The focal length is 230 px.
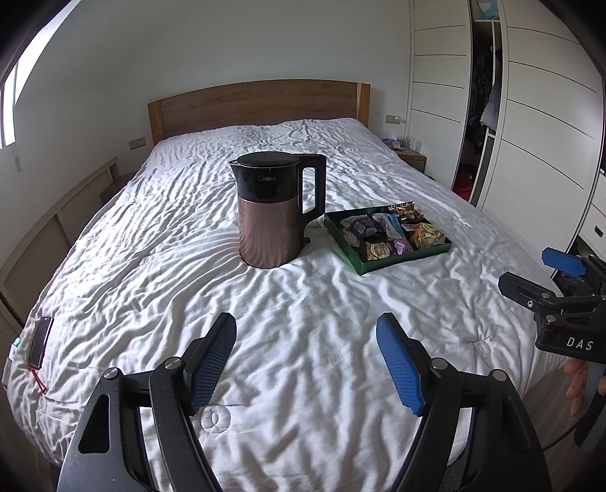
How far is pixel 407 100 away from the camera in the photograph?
173.9cm

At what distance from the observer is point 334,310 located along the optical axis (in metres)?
0.41

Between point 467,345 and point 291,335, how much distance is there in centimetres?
32.2

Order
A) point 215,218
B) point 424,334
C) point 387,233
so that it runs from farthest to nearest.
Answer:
point 215,218 → point 387,233 → point 424,334

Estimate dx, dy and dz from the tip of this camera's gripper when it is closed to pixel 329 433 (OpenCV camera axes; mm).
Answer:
(34, 200, 109)

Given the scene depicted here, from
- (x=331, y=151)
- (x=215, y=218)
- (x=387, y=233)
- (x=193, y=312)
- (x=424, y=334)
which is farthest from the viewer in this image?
(x=331, y=151)

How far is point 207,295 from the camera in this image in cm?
43.4

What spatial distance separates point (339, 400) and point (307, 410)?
0.05 metres

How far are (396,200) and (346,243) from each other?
369 millimetres

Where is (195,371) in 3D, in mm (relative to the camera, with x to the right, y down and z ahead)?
(-41, 44, 74)

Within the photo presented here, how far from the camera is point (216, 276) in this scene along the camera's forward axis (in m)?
0.47

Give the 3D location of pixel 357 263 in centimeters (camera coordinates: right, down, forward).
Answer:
(11.5, 1.8, 48.8)

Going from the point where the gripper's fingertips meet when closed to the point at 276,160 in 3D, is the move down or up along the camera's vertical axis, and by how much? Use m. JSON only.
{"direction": "up", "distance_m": 0.218}

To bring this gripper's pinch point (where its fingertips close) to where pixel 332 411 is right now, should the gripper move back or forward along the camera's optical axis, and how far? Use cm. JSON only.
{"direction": "forward", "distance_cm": 13.5}

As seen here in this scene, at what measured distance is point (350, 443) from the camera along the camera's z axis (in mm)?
227

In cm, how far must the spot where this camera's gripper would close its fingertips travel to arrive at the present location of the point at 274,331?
26.2

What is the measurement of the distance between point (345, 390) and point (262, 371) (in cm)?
12.7

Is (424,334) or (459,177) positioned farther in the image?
(459,177)

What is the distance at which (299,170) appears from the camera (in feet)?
1.50

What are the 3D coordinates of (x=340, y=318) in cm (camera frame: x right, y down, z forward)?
(6.4, 11.1, 39.6)

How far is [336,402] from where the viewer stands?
10.89 inches

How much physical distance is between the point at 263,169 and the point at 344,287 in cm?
27.5

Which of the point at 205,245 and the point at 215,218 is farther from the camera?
the point at 215,218

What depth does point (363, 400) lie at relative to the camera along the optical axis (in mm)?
278

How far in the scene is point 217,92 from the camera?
138.1 centimetres

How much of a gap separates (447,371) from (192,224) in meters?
0.71

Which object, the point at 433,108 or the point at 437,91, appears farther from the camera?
the point at 433,108
